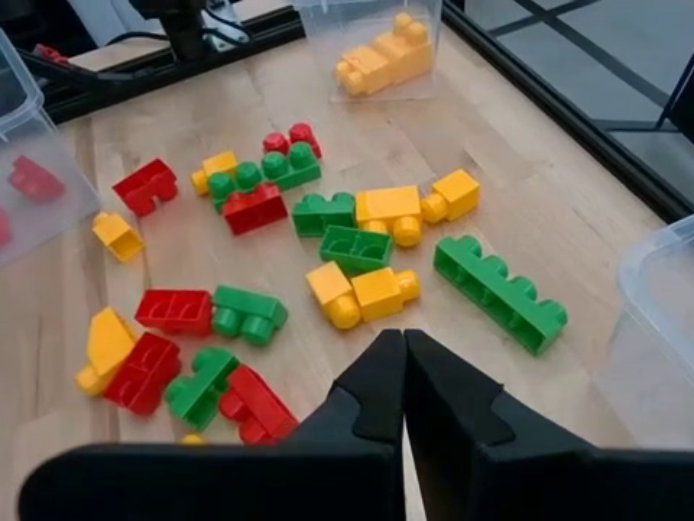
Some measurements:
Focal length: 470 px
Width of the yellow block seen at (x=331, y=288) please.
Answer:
Around 3.2 cm.
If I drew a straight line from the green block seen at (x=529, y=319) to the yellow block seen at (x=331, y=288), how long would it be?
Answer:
Around 16.8 cm.
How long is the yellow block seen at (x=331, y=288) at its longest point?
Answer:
Around 6.1 cm.
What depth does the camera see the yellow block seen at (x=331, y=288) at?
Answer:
Around 41.5 cm.
